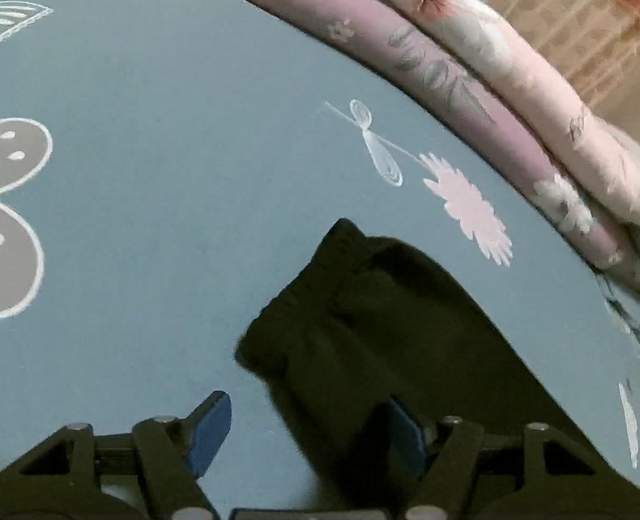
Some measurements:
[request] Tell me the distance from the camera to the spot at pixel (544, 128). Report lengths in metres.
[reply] About 0.591 m from the camera.
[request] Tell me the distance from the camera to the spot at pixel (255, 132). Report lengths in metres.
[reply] About 0.278 m from the camera.
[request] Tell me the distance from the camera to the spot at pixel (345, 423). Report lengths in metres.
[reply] About 0.147 m from the camera.
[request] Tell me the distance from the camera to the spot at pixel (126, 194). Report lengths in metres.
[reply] About 0.183 m from the camera.
